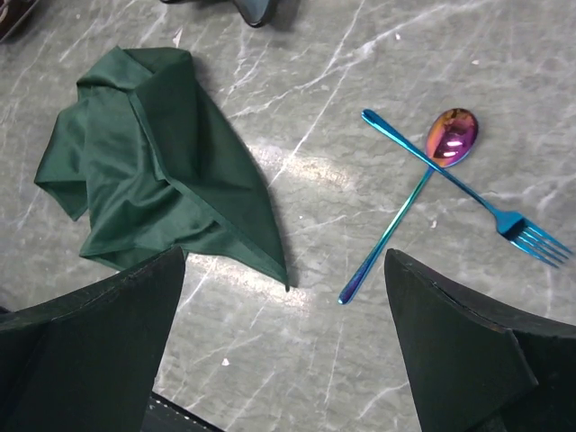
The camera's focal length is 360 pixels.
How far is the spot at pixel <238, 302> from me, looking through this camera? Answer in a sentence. The spot at pixel <238, 302> lies at roughly 38.8 cm from the camera.
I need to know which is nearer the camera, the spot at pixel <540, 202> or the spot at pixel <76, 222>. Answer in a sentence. Between the spot at pixel <76, 222> and the spot at pixel <540, 202>, the nearer to the camera turns out to be the spot at pixel <540, 202>.
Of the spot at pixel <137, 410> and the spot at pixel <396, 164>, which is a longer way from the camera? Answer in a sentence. In this photo, of the spot at pixel <137, 410> and the spot at pixel <396, 164>, the more distant one is the spot at pixel <396, 164>.
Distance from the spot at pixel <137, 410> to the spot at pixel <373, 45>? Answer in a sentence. distance from the spot at pixel <373, 45> to the spot at pixel <137, 410> is roughly 35.8 cm
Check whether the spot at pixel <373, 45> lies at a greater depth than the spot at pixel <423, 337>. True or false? true
